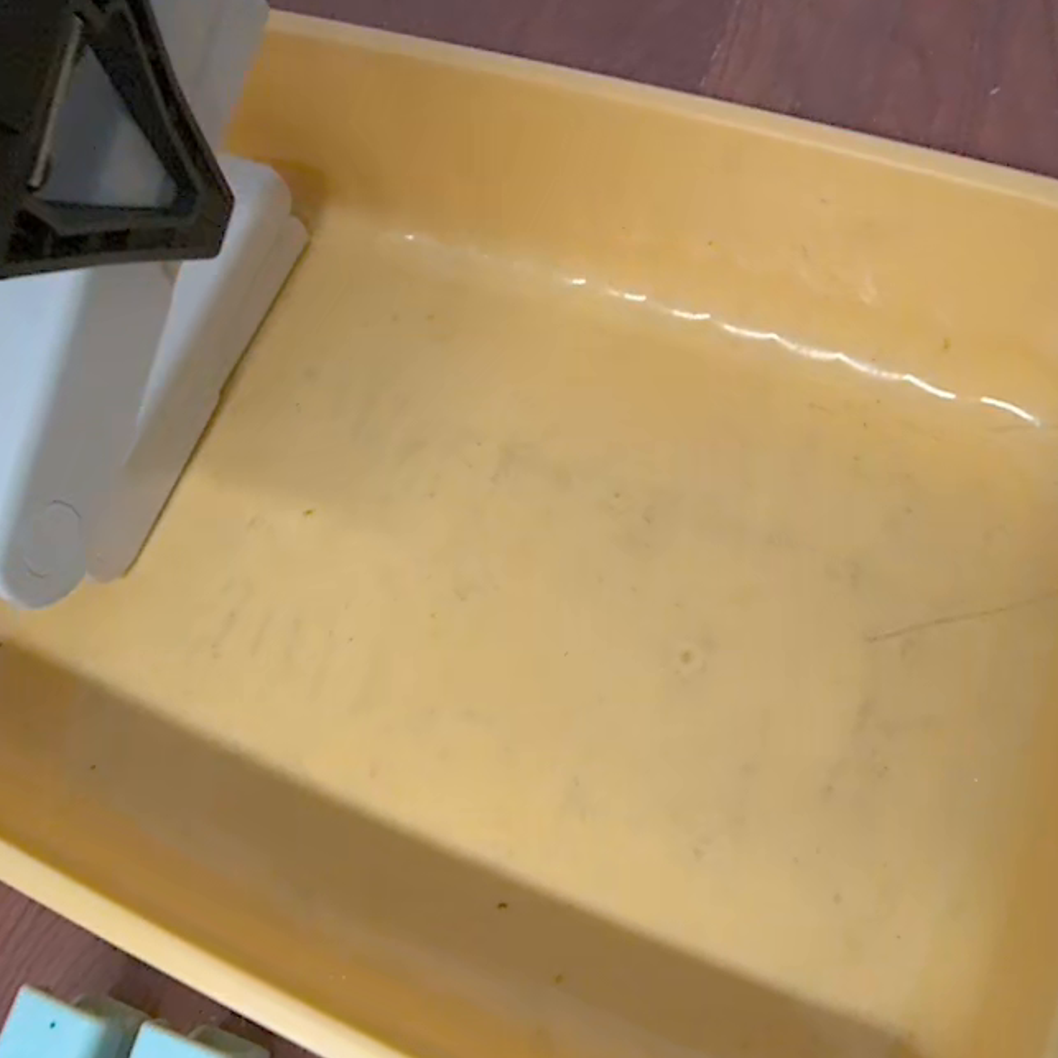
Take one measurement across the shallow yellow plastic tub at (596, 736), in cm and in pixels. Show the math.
True size ~ 25.2 cm
Edges: (312, 1050), (754, 112)
Apparent size = sqrt((754 - 312)**2 + (1050 - 112)**2) = 1037 px
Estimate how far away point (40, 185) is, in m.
0.21
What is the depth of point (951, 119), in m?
0.38
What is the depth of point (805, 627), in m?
0.32
